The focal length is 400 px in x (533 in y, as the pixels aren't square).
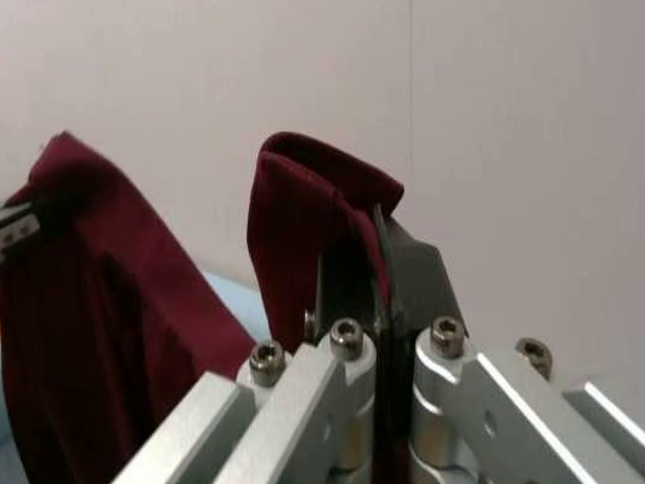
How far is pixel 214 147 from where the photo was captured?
1122 mm

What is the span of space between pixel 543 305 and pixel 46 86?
6.092 ft

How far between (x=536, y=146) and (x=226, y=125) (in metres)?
0.757

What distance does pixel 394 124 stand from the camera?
79.0 cm

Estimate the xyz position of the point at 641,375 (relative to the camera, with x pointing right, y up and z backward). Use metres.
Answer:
(0.522, -0.163, -0.625)

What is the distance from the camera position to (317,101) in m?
0.883

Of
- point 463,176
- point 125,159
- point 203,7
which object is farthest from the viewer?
point 125,159

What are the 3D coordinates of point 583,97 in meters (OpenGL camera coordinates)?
(0.402, 0.166, -0.592)

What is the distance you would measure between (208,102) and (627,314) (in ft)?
3.309

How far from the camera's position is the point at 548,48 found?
603 millimetres

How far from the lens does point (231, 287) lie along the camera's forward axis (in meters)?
1.141

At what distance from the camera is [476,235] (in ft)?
2.425

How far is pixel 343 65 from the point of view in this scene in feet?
2.708

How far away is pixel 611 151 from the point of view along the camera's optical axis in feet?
1.919

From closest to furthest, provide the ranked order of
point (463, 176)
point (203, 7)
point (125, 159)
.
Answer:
point (463, 176) < point (203, 7) < point (125, 159)

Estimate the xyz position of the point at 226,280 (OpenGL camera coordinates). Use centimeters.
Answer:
(-29.0, -8.7, -120.1)

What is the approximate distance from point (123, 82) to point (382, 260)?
1.420 meters

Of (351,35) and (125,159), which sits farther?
(125,159)

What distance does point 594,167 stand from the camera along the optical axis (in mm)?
603

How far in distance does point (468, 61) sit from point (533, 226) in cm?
24.5

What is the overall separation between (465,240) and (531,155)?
6.53 inches

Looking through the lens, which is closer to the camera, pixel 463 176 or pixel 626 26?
pixel 626 26

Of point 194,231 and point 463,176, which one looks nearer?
point 463,176
